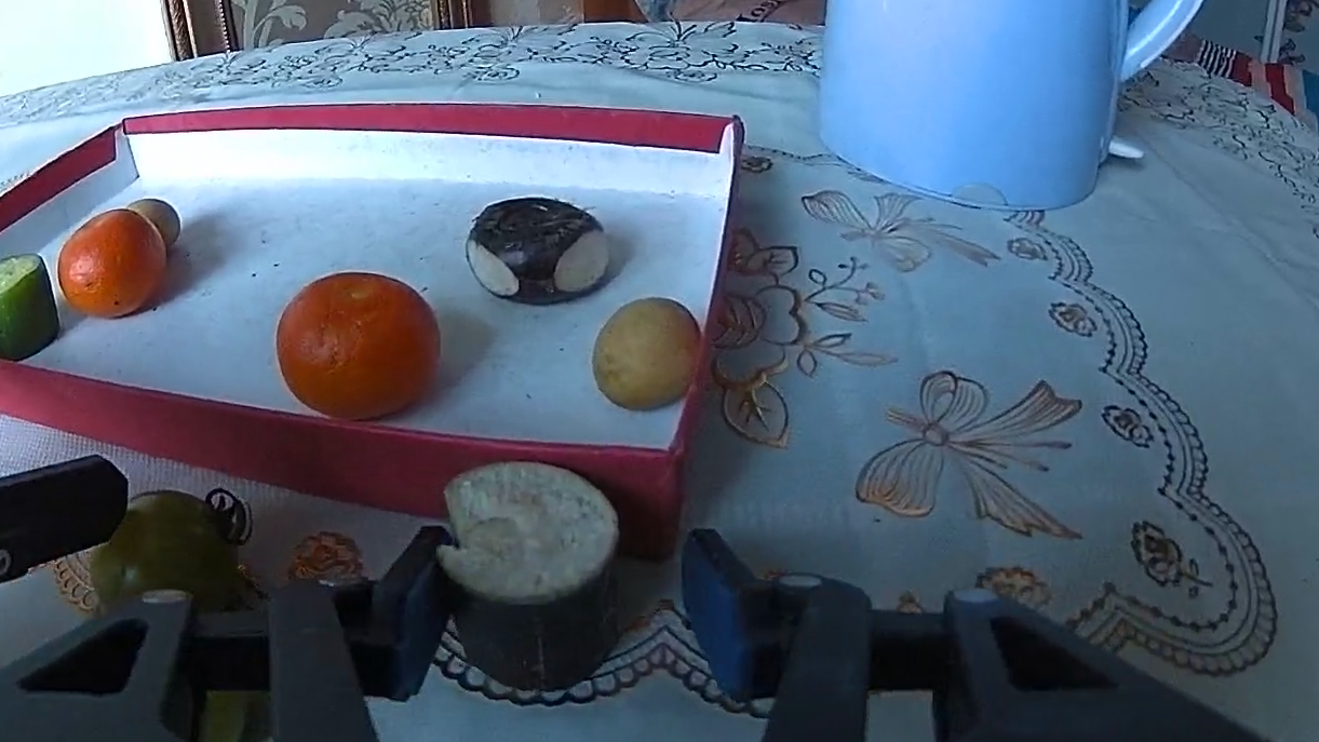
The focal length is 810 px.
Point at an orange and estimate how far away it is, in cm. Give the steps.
Pixel: (355, 339)
Edges: (277, 346), (440, 346)
Size in pixels = 440 - 277 = 163 px
True size ≈ 4.4 cm
Distance from the camera = focal length · true size / size in pixels = 810 · 4.4 / 163 = 21.9 cm
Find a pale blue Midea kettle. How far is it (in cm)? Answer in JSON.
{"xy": [980, 51], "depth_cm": 28.9}
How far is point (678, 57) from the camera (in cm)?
49.7
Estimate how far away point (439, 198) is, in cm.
32.6
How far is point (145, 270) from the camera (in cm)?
26.3
